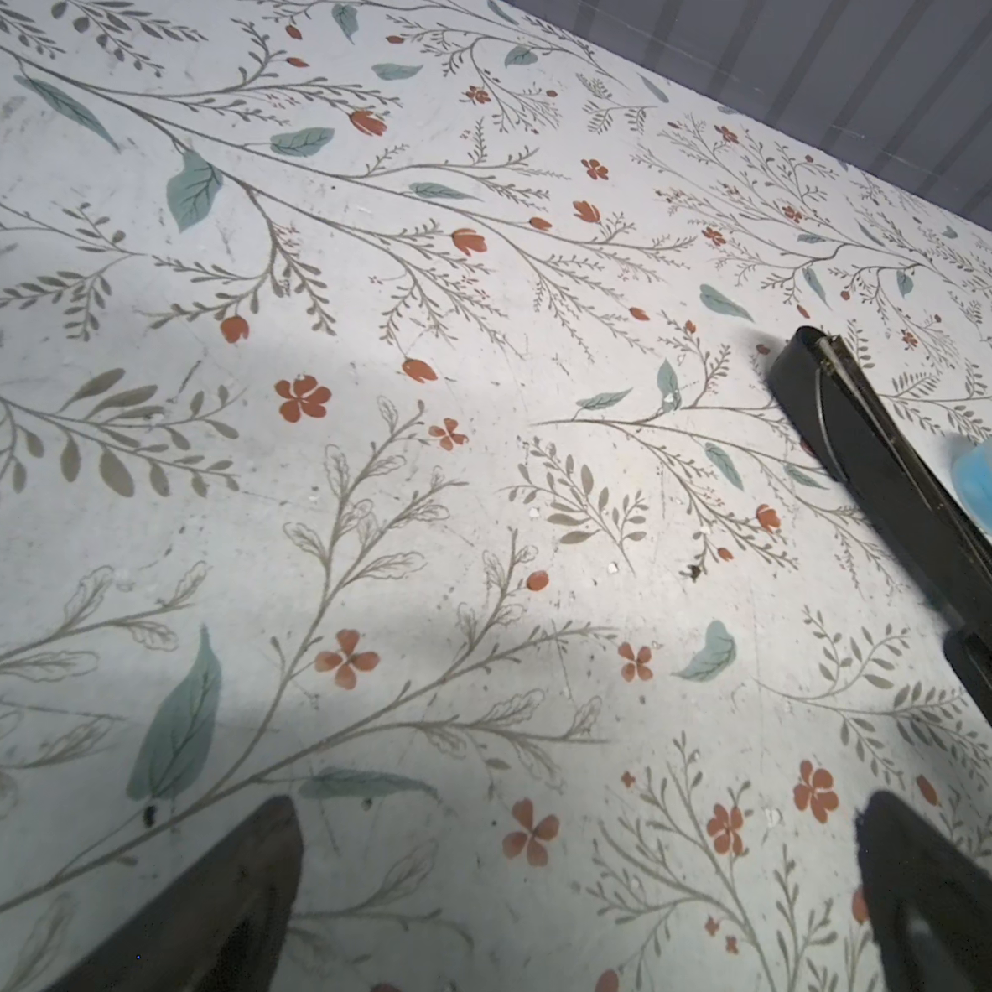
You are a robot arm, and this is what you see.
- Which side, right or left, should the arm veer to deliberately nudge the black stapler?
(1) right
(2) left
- 1
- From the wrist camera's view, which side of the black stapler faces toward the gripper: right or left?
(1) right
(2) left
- 2
